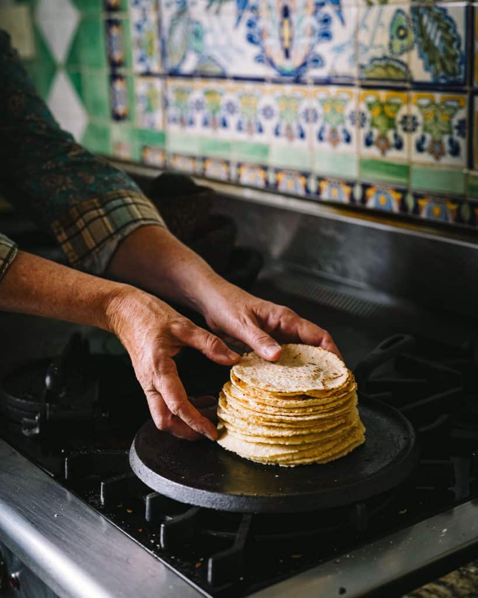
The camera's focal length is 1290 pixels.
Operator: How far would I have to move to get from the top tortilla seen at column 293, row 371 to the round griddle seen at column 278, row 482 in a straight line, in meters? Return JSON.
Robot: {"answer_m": 0.133}
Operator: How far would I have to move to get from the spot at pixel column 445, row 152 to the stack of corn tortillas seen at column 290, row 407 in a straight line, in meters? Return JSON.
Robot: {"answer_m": 0.569}
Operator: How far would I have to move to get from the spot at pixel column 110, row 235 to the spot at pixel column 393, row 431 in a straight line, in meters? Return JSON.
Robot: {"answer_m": 0.504}
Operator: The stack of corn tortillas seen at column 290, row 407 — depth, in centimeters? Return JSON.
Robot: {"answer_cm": 122.0}
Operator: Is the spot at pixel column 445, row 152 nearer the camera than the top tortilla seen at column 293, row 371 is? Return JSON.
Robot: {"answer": false}
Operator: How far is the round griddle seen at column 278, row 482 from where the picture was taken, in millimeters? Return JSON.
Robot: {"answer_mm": 1197}
